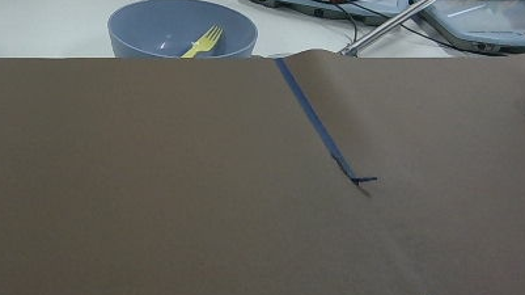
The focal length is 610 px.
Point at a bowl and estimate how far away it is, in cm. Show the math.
Location: (162, 26)
Endpoints: (109, 27), (255, 29)
Size in pixels = √((255 - 109)² + (29 - 27)²) = 146 px
True size ≈ 19.5 cm
Depth = focal length · true size / size in pixels = 610 · 19.5 / 146 = 81.5 cm
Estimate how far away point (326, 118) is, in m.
0.602
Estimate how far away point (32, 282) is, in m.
0.399
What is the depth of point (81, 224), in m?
0.448
